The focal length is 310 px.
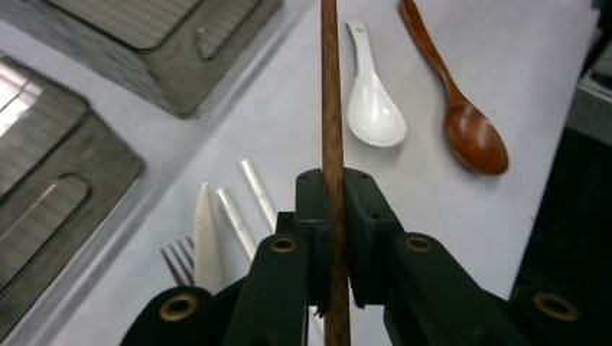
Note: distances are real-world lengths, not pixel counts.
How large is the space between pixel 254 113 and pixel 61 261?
0.530 feet

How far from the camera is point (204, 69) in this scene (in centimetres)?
22.5

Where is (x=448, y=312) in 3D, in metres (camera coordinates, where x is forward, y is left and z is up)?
(0.051, -0.023, -0.023)

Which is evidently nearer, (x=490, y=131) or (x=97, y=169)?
(x=97, y=169)

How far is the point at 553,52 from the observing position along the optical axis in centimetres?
28.8

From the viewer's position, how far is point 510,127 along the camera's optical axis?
258mm

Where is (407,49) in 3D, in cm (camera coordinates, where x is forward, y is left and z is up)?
(27.9, -9.1, 11.1)

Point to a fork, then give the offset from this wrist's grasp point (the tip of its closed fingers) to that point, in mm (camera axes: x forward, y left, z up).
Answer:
(173, 263), offset (93, 97, -52)

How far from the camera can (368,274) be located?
7.7 cm

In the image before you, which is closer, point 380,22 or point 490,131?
point 490,131

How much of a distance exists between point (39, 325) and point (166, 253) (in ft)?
0.269

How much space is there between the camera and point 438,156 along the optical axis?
9.66 inches

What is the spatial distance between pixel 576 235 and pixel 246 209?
11.14 inches

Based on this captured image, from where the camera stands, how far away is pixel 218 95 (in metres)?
0.251

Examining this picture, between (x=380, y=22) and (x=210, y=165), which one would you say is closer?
(x=210, y=165)

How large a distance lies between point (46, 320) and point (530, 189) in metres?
0.345

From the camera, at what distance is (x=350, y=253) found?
0.088m

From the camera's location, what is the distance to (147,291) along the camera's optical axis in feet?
0.658
